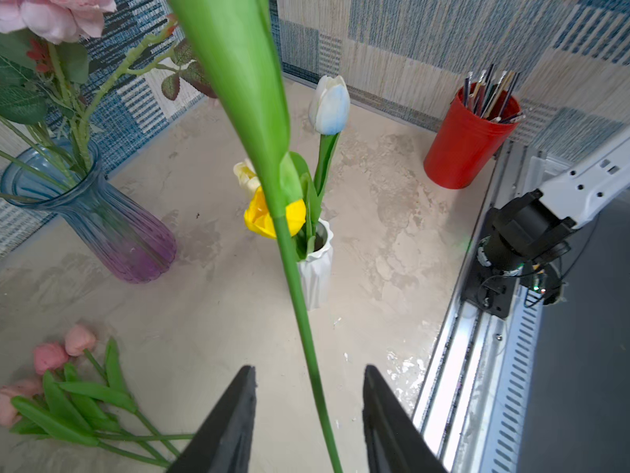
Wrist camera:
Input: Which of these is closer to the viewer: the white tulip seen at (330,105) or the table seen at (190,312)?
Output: I'd say the white tulip.
